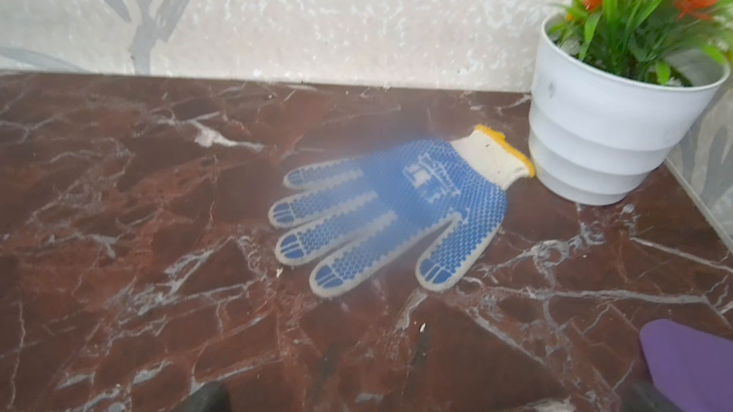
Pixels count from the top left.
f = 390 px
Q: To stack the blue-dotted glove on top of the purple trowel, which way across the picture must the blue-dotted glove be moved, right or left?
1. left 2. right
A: 2
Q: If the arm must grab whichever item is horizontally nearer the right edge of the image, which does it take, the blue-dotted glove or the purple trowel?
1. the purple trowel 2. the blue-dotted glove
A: 1
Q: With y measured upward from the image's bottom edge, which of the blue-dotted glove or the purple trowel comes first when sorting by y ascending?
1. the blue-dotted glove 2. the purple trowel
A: 2
